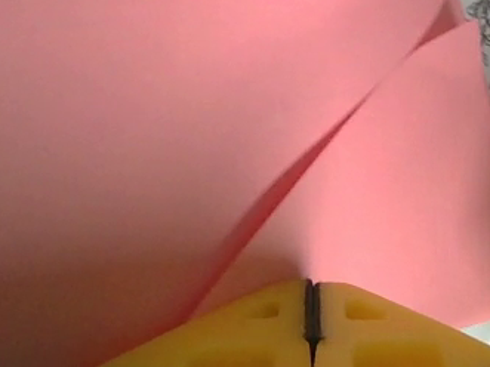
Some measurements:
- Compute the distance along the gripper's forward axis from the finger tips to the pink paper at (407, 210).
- About 0.9 in
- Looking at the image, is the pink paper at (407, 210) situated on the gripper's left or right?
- Right
